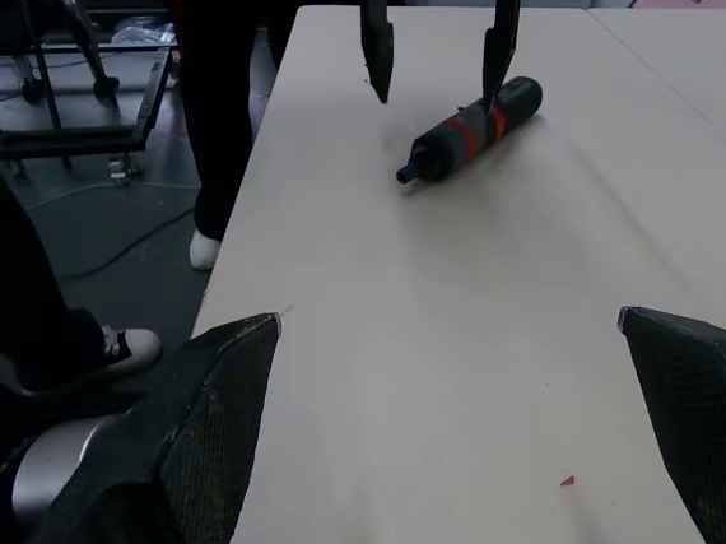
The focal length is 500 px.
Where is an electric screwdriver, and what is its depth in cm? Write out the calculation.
Position in the image: (454, 142)
Endpoints: (456, 114), (481, 151)
Size in the image = √((481 − 456)² + (151 − 114)²) = 45 px
True size ≈ 3.0 cm
Distance = focal length × true size ÷ size in the image = 500 × 3.0 ÷ 45 = 33.3 cm
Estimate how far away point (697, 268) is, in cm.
28.6
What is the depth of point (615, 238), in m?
0.30
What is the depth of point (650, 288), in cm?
27.2
